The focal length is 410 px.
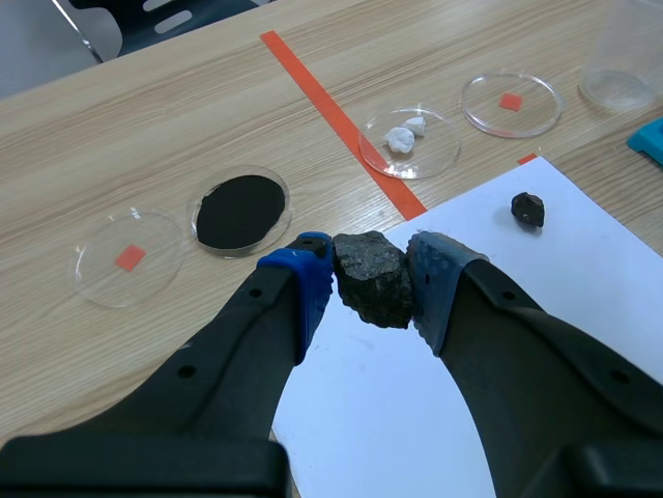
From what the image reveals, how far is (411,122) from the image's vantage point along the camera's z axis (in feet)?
1.220

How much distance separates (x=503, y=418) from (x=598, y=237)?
26.9 cm

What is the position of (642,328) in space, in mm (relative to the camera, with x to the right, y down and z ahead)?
(204, 48, 268)

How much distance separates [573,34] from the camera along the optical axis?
1.454ft

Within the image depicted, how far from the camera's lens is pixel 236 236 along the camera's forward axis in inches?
13.09

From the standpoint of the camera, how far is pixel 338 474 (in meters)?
0.237

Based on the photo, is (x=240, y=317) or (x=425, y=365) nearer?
(x=240, y=317)

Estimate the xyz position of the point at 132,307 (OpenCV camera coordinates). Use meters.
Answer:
(-0.154, 0.039, 0.308)

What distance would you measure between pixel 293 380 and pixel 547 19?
48.6 centimetres

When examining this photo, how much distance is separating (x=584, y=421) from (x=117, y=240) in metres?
0.358

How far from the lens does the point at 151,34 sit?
1044mm

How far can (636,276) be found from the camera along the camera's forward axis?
0.945 feet

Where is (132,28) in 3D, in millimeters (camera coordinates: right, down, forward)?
(-506, -568, 1004)

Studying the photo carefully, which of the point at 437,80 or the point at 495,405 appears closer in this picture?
the point at 495,405

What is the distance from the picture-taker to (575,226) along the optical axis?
0.314 m

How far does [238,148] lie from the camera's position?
39.0cm

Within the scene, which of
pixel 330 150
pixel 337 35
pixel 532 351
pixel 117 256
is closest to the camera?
pixel 532 351

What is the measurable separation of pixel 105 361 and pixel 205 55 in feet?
1.207

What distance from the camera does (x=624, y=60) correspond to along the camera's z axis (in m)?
0.347

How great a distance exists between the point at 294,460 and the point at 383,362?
0.081 m

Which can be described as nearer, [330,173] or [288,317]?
[288,317]

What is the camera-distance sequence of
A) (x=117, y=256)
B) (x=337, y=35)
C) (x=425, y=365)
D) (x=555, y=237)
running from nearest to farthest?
(x=425, y=365) → (x=555, y=237) → (x=117, y=256) → (x=337, y=35)

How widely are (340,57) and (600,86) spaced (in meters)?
0.261
